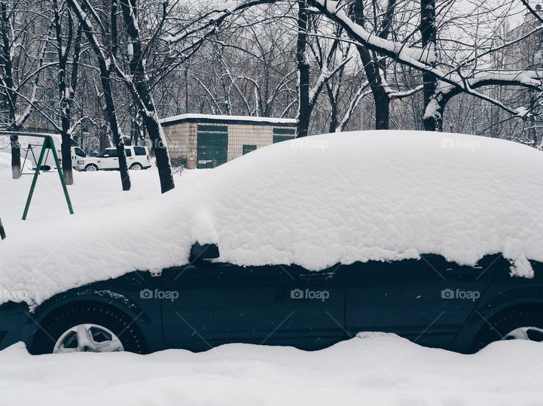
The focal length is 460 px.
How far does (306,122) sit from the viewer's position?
1429 cm

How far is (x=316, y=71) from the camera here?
23.0 m

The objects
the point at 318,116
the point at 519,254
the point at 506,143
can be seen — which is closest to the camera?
the point at 519,254

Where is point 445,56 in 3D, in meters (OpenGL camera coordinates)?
(3.17, 2.67, -8.13)

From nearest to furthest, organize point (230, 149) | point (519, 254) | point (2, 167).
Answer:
point (519, 254) < point (2, 167) < point (230, 149)

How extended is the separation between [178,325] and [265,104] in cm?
3645

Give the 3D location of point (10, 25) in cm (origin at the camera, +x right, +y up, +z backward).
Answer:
(-979, 672, -1762)

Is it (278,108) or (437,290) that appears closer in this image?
(437,290)

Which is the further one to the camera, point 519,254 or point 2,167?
point 2,167

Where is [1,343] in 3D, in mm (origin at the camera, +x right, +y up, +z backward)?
(-1870, -974, -3321)

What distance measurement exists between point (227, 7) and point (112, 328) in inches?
275

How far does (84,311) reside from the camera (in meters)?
3.24

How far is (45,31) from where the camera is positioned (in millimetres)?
20068

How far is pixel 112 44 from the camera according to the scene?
10629mm

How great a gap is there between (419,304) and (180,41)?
7.72m

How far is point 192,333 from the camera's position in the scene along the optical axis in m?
3.21

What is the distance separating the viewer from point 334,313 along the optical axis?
316cm

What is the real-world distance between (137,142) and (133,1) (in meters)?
35.3

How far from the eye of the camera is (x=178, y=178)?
2233 centimetres

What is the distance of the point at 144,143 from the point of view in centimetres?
4449

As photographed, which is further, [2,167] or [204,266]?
[2,167]

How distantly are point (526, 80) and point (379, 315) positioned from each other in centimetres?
635

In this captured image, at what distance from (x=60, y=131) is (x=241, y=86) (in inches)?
1047
